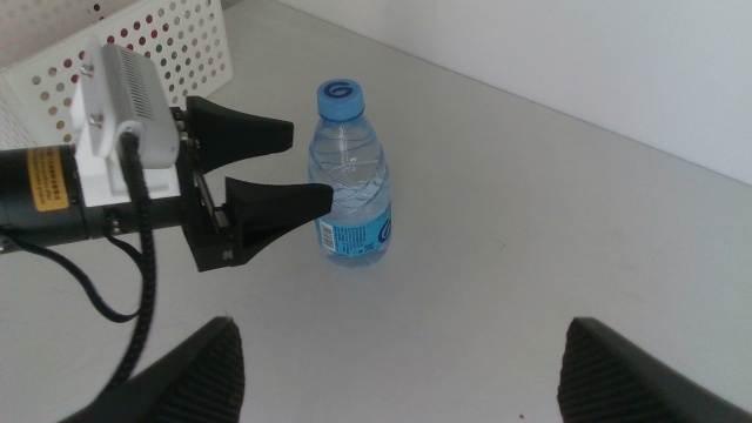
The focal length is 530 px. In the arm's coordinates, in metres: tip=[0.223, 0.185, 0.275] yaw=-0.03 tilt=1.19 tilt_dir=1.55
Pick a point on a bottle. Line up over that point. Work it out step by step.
Bottle: pixel (348, 166)
Going straight down, the gripper lands: below the picture
Gap right in the picture ~ -0.030 m
Gap up in the picture ~ 0.233 m
Picture right, in the arm's axes = (cos(yaw), sin(yaw)) = (cos(-0.03), sin(-0.03)) = (1.000, -0.030)
Picture up, in the arm's axes = (-sin(yaw), cos(yaw)) = (0.030, 1.000)
Move = gap right * picture right + gap up * picture up = -0.030 * (1.000, -0.030) + 0.233 * (0.030, 1.000) = (-0.023, 0.234) m
Target = tip + move = (0.223, 0.185) + (-0.023, 0.234) = (0.200, 0.419) m
Length of the move = sqrt((-0.023)**2 + 0.234**2) = 0.235 m
Already lined up (within 0.02 m)? 0.235 >= 0.02, so no
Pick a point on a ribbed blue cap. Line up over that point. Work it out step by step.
Ribbed blue cap: pixel (341, 92)
Going straight down, the gripper lands: below the picture
Gap right in the picture ~ -0.033 m
Gap up in the picture ~ 0.252 m
Picture right, in the arm's axes = (cos(yaw), sin(yaw)) = (cos(-0.03), sin(-0.03)) = (1.000, -0.030)
Picture up, in the arm's axes = (-sin(yaw), cos(yaw)) = (0.030, 1.000)
Move = gap right * picture right + gap up * picture up = -0.033 * (1.000, -0.030) + 0.252 * (0.030, 1.000) = (-0.025, 0.253) m
Target = tip + move = (0.223, 0.185) + (-0.025, 0.253) = (0.198, 0.438) m
Length of the move = sqrt((-0.025)**2 + 0.253**2) = 0.254 m
Already lined up (within 0.02 m)? 0.254 >= 0.02, so no
